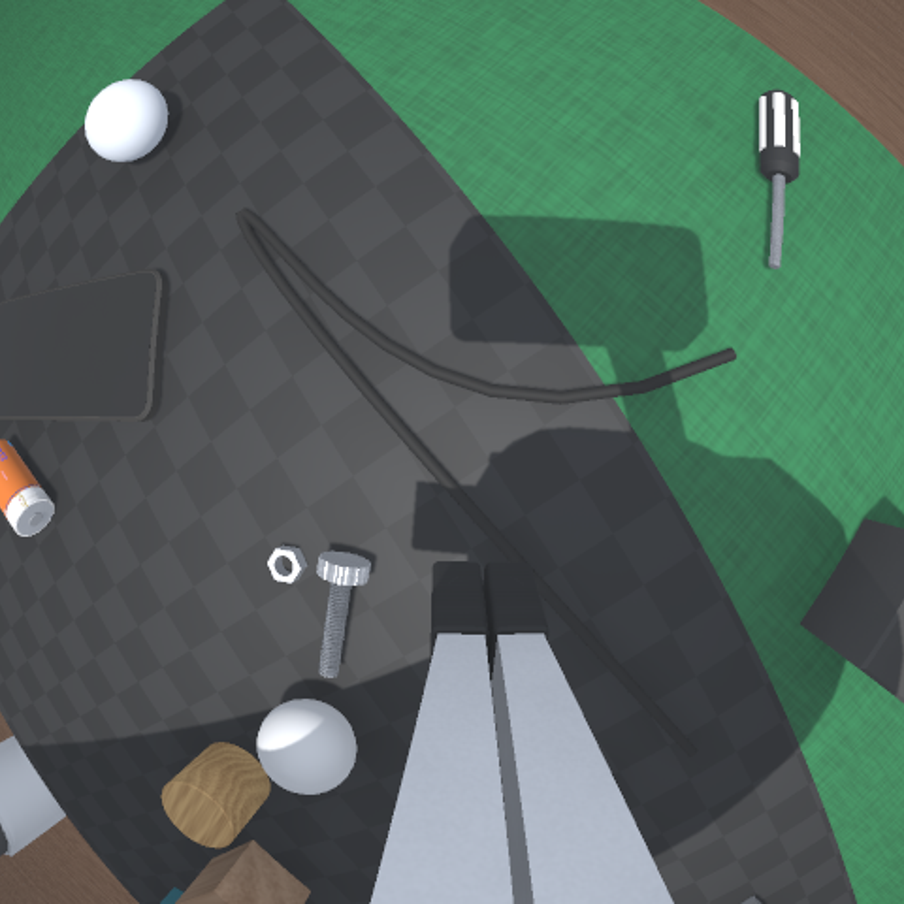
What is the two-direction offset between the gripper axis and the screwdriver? right 0.120 m, up 0.113 m
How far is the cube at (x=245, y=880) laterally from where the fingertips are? left 0.103 m
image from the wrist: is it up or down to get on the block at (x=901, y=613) down
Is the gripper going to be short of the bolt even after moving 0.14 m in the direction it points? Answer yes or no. no
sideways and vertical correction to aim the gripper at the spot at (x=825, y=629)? right 0.133 m, down 0.052 m
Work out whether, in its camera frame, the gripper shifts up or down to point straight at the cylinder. down
